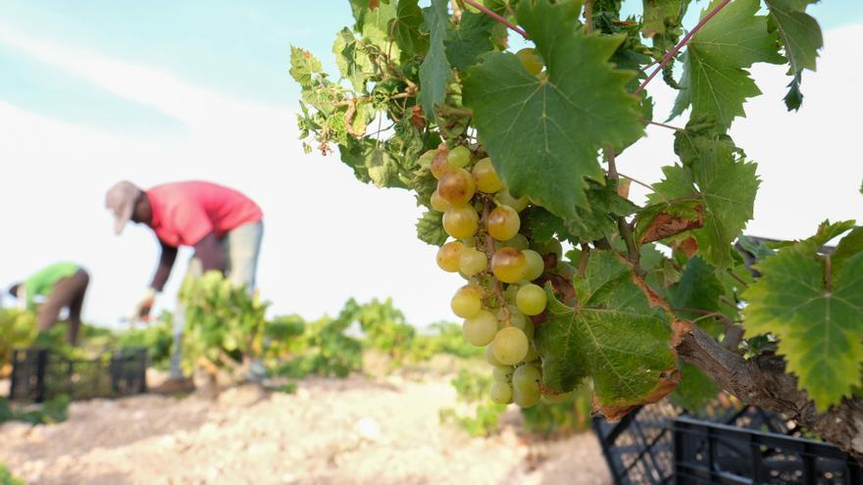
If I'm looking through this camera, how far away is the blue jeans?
Somewhere near 3.29 m.
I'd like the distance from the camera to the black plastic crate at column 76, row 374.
About 3.24 m from the camera.
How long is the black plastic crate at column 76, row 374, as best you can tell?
That's around 0.46 m.
